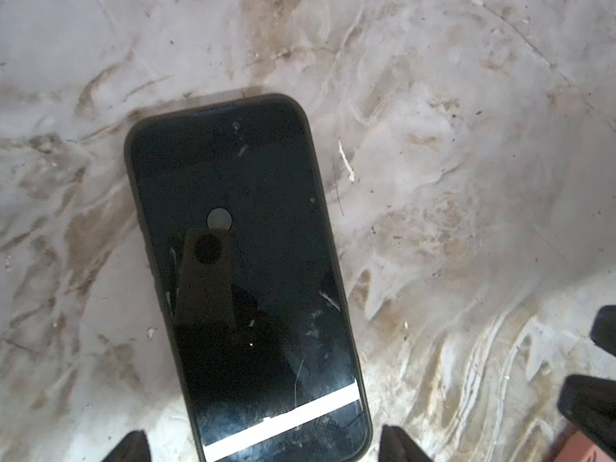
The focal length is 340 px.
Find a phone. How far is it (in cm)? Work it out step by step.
Position in the image: (245, 281)
Opposite edges: (163, 318), (341, 277)
Span in pixels = √((341 − 163)² + (318 − 277)²) = 183 px
Physical span ≈ 7.5 cm
Distance from the camera = focal length × physical span ÷ span in pixels = 340 × 7.5 ÷ 183 = 13.9 cm
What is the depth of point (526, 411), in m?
0.171
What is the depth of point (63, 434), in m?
0.134
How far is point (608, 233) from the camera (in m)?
0.180
